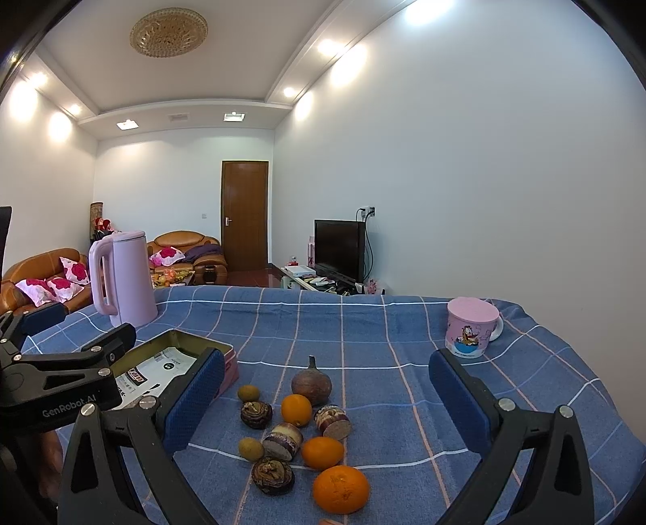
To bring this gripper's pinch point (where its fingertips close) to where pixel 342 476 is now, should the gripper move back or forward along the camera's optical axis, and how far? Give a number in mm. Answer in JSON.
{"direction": "forward", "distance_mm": 21}

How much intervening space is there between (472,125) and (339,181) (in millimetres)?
1400

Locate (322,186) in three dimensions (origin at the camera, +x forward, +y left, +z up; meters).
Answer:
(2.486, 0.039, 0.958)

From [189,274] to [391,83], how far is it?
8.883ft

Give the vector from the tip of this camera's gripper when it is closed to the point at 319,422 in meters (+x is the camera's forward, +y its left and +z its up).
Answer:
(0.100, 0.008, -0.115)

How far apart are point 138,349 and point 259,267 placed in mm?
4367

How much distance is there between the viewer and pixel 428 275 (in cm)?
136.2

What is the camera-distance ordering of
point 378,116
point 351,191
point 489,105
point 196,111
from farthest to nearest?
point 196,111 > point 351,191 > point 378,116 > point 489,105

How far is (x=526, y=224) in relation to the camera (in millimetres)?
777

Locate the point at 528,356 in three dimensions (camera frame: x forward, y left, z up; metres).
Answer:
(0.295, -0.337, -0.130)

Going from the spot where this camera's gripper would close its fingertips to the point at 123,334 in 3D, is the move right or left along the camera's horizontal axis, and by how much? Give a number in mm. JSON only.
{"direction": "left", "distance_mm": 136}

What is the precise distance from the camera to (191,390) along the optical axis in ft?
0.241

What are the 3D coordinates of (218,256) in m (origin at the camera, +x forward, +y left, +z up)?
(3.388, 1.572, 0.320)

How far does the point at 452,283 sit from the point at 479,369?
969 millimetres

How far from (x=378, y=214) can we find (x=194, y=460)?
175.8cm

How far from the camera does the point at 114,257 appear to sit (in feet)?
1.286

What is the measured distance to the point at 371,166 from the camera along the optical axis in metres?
1.729

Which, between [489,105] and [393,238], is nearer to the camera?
[489,105]

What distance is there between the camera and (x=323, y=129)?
2361 millimetres

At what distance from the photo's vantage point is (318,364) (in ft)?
1.245

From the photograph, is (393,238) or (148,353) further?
(393,238)

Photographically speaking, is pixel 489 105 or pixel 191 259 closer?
pixel 489 105

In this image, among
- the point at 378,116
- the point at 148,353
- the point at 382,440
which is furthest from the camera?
the point at 378,116

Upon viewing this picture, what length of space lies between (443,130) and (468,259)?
28.76 inches

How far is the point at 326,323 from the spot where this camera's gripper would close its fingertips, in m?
0.368

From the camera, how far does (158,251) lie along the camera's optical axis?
3.105 metres

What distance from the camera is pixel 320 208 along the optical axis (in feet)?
8.440
